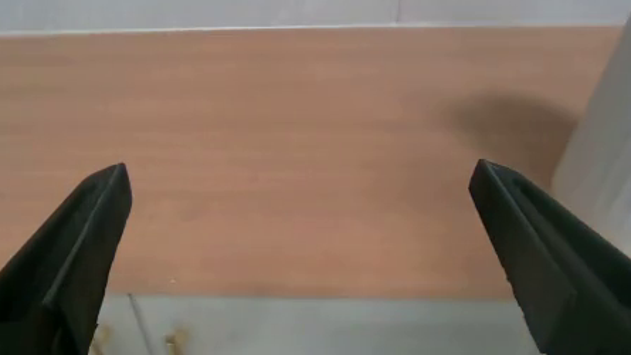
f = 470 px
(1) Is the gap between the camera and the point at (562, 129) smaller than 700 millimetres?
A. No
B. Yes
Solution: B
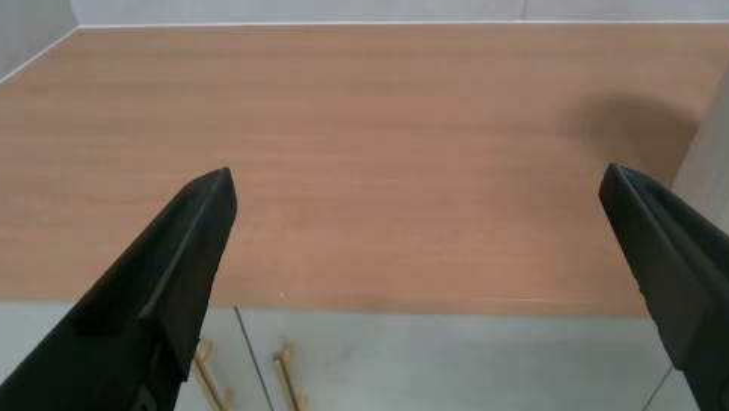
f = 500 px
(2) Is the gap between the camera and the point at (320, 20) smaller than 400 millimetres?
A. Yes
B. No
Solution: B
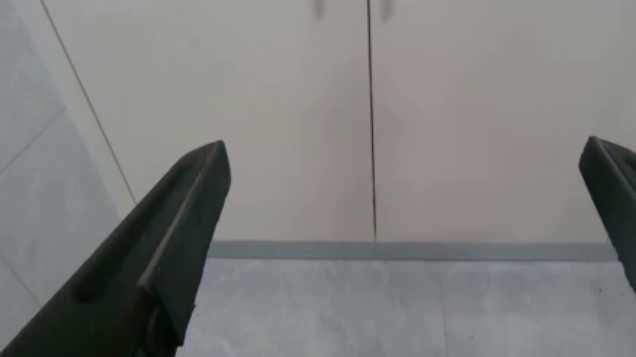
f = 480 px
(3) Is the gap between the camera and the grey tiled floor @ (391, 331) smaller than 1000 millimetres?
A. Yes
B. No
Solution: A
